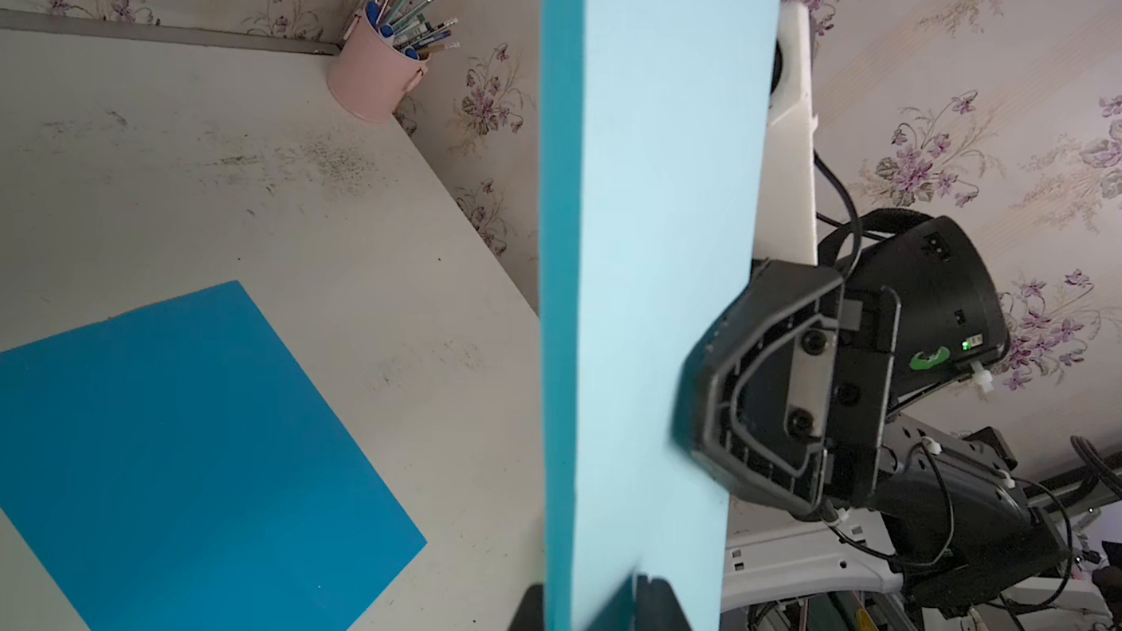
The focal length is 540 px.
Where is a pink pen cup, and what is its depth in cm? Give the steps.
Position in the image: (374, 74)
Edge pixels: (344, 107), (390, 46)
Apparent size = sqrt((390 - 344)**2 + (107 - 46)**2) = 76 px
Actual size ~ 10.8 cm
Depth = focal length * actual size / apparent size = 540 * 10.8 / 76 = 76.7 cm
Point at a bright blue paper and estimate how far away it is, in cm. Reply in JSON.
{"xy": [161, 452], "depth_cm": 40.5}
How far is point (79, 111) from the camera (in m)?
0.492
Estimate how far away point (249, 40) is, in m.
0.692
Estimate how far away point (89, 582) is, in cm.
34.4
